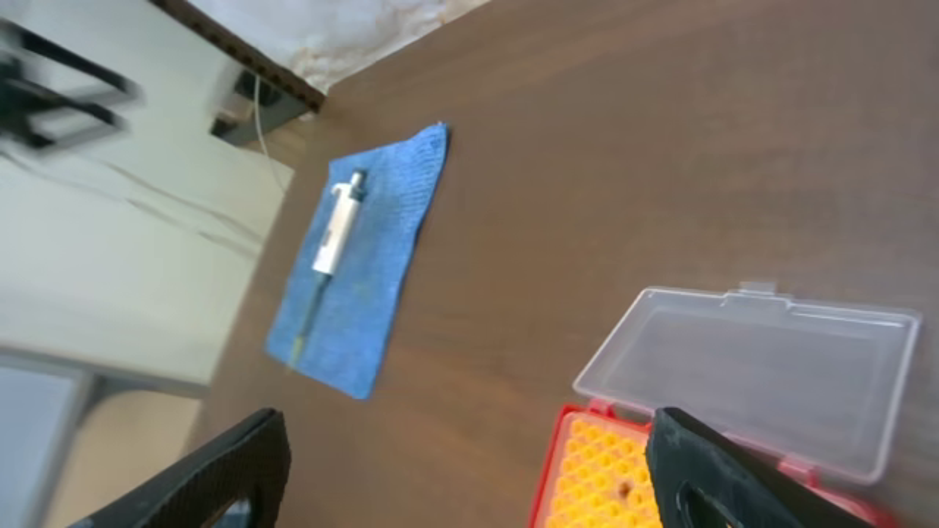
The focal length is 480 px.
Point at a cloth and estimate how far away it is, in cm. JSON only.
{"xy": [344, 351], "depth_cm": 53.3}
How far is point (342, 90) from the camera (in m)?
0.86
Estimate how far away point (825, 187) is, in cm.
24.4
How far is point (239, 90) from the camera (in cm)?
139.5
